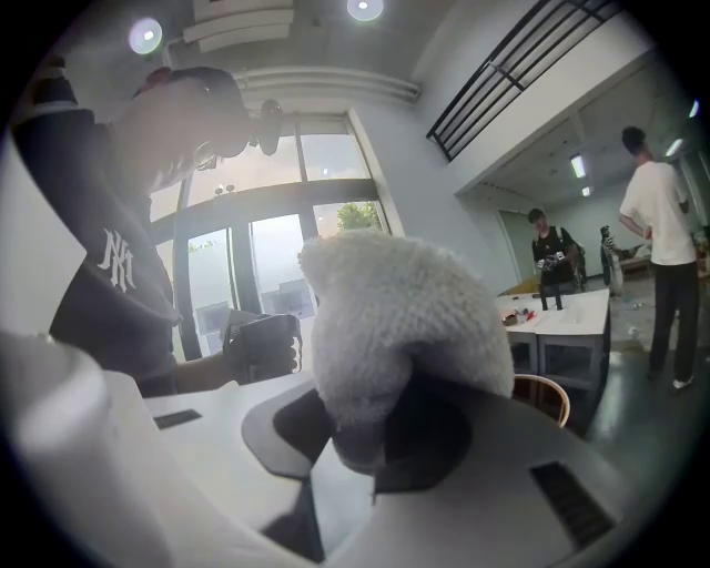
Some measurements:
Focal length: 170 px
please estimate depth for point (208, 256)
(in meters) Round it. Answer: 1.93 m
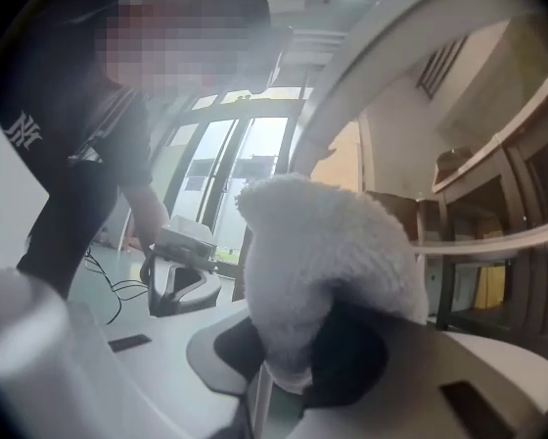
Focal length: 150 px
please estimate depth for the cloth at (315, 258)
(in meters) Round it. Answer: 0.07 m
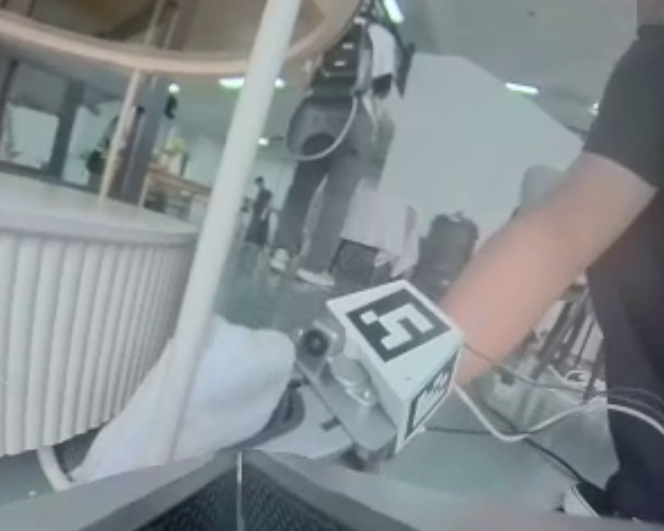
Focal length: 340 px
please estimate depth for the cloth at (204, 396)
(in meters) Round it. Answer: 0.14 m
